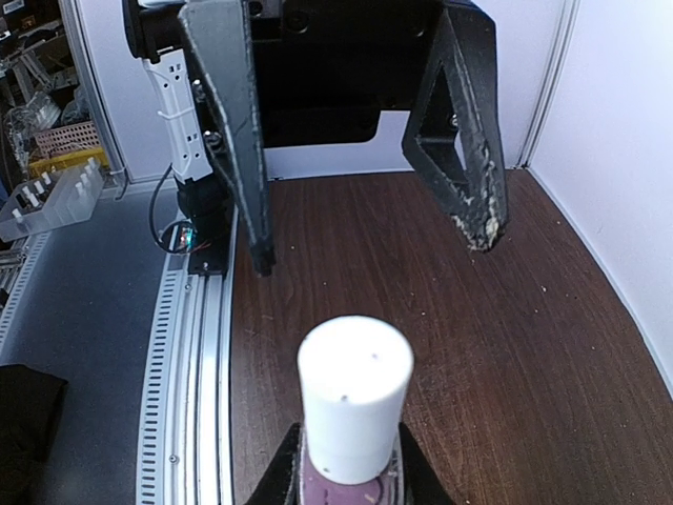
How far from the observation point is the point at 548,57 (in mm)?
656

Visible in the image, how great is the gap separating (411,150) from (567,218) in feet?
2.447

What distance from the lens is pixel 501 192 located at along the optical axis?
0.083 metres

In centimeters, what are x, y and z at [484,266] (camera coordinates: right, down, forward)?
(25.1, 2.9, 59.4)

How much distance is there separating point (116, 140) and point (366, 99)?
753 millimetres

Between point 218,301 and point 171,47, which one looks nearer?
point 171,47

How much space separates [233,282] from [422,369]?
320 millimetres

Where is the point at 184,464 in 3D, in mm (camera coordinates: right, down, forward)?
(-194, 264, 357)

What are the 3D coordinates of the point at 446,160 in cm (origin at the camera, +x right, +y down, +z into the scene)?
(3.7, -3.1, 11.9)

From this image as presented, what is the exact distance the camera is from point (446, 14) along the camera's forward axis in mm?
93

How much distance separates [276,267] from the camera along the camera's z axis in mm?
582

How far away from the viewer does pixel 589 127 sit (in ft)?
2.011

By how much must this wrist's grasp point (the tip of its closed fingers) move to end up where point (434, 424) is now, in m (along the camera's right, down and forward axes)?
(0.118, 0.168, 0.318)

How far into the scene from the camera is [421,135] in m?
0.129

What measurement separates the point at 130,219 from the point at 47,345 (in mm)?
312

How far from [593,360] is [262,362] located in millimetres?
518

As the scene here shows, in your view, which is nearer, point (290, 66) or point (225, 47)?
point (225, 47)

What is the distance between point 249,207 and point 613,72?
0.792 m

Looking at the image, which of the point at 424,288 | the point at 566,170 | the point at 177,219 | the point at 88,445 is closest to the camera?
the point at 88,445

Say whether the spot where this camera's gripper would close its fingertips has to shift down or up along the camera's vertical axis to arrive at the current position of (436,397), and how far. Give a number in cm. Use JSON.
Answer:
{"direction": "down", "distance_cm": 14.0}

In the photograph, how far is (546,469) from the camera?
1.161 feet

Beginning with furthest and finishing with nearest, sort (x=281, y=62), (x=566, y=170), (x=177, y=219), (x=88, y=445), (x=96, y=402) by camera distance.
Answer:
1. (x=566, y=170)
2. (x=177, y=219)
3. (x=96, y=402)
4. (x=88, y=445)
5. (x=281, y=62)

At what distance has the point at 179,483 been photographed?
1.114 ft

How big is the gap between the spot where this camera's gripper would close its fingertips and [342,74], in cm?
12.4

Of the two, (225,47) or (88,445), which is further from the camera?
(88,445)

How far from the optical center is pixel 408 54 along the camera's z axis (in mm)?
119

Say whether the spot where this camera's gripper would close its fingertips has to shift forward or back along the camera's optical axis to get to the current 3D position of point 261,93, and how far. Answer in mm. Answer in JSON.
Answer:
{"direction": "forward", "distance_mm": 29}
